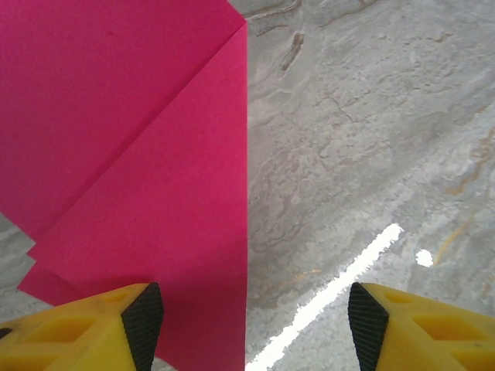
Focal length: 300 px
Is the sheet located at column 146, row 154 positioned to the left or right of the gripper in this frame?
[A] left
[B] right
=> [A] left
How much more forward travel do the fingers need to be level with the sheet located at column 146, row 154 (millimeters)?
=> 20 millimeters
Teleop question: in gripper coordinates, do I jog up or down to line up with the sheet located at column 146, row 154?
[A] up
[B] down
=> [A] up
